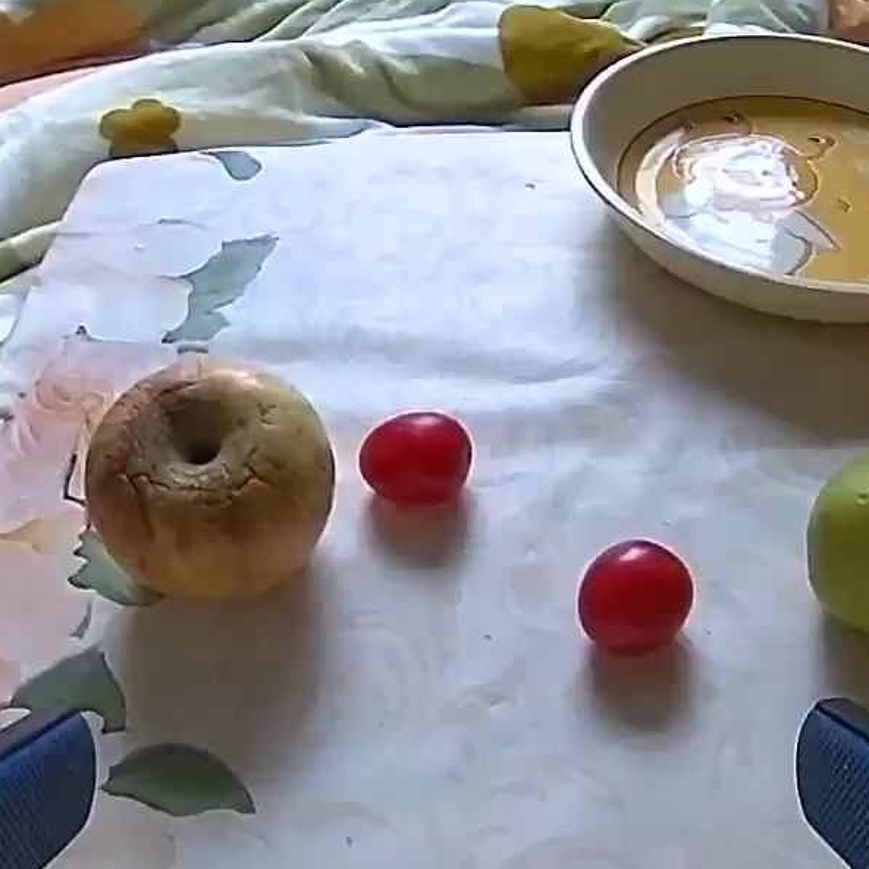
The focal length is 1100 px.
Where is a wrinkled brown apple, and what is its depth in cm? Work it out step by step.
Position in the image: (210, 468)
Edges: (87, 457), (329, 505)
Size in pixels = √((329 − 87)² + (505 − 457)²) = 247 px
Actual size ≈ 6.9 cm
Depth = focal length × actual size ÷ size in pixels = 1100 × 6.9 ÷ 247 = 30.7 cm
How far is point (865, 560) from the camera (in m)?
0.278
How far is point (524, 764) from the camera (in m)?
0.284
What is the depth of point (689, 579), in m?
0.299
